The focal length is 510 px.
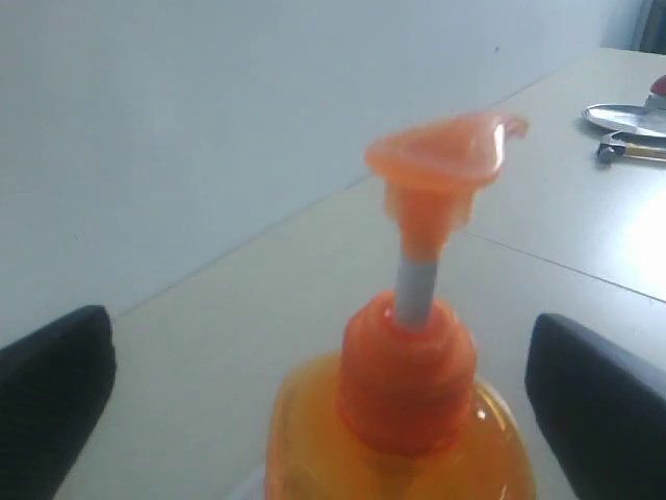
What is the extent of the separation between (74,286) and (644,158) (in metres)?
0.756

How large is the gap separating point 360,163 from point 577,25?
30.69 inches

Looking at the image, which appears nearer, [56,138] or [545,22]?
[56,138]

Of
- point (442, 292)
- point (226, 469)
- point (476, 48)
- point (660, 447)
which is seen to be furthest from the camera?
point (476, 48)

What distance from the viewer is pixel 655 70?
3.802ft

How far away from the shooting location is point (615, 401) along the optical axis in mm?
91

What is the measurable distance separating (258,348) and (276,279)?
0.097 meters

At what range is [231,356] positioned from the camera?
1.413ft

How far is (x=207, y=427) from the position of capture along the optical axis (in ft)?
1.222

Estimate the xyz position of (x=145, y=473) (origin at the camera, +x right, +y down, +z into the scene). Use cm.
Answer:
(-12.3, 16.3, 34.1)

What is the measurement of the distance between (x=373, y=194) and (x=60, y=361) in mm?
592

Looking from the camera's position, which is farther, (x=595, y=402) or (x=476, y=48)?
(x=476, y=48)

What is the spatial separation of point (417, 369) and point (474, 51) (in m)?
0.810

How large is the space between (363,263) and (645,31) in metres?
1.643

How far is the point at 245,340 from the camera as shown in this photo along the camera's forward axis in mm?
447

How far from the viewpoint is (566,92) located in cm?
103.3

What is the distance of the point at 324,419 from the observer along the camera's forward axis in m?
0.137

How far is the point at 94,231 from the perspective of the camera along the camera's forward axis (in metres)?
0.432

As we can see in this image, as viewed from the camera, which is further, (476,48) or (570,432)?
(476,48)

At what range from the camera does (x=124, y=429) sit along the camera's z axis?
371 mm

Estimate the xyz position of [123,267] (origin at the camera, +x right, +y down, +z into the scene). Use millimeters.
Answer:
(-188, 37, 466)

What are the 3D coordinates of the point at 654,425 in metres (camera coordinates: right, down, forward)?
(0.050, 0.031, 0.081)

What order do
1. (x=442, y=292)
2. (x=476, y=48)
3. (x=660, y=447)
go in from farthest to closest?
(x=476, y=48), (x=442, y=292), (x=660, y=447)
